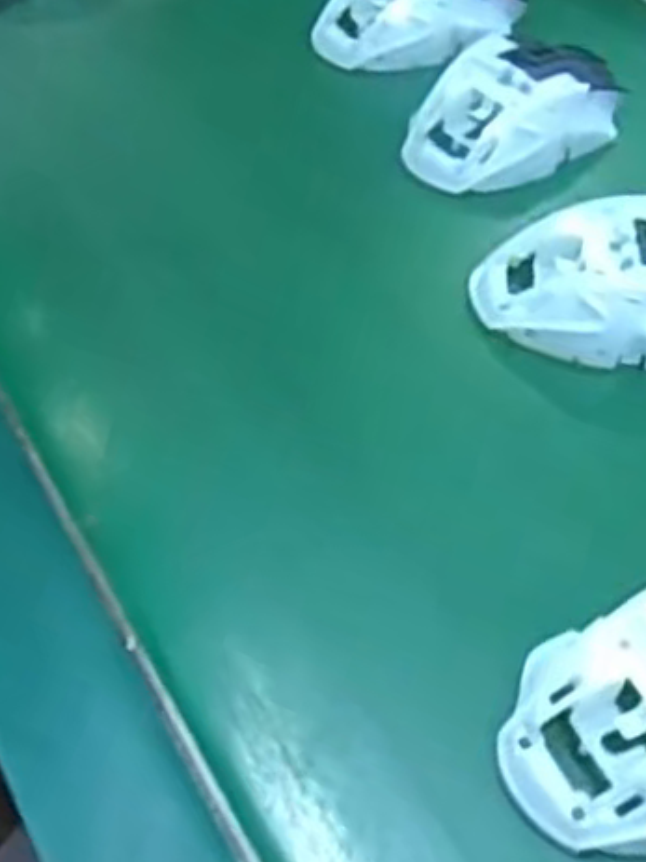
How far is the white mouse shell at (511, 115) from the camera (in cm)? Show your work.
Endpoints: (408, 126), (618, 126)
Physical size ≈ 9.7 cm
Size in pixels = 618 - 408 = 210 px
Focal length ≈ 1140 px
Distance = focal length * physical size / size in pixels = 1140 * 9.7 / 210 = 52.7 cm
